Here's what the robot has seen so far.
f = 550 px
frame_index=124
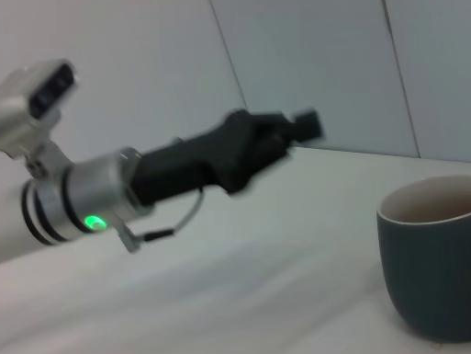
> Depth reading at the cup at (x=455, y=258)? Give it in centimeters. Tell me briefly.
Around 33.8 cm.
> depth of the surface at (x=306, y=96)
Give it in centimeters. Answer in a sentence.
It's 83.5 cm away.
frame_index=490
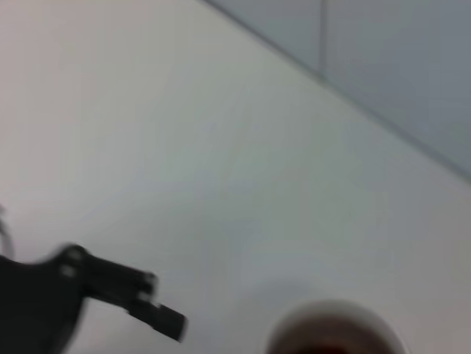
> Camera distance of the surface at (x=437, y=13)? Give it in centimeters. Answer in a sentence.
The camera is 39.5 cm from the surface at (x=437, y=13).
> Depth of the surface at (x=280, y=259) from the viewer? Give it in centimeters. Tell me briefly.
Roughly 44.3 cm.
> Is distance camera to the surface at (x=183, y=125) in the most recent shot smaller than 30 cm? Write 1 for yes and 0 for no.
0
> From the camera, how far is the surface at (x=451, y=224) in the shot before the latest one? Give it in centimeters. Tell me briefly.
Looks like 33.3 cm.
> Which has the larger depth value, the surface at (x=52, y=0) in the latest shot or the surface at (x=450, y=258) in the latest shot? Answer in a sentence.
The more distant is the surface at (x=52, y=0) in the latest shot.
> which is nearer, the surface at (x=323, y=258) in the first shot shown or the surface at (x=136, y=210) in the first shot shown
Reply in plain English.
The surface at (x=136, y=210) in the first shot shown, it seems.
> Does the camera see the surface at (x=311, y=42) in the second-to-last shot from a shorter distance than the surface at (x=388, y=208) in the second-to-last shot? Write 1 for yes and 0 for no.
0
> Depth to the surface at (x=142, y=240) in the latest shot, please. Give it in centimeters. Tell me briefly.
Roughly 46.6 cm.
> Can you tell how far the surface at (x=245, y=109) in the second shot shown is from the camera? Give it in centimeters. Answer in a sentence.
It's roughly 56.6 cm from the lens.
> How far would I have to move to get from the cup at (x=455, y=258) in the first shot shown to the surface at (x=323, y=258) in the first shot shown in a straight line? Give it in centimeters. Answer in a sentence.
I get 19.9 cm.
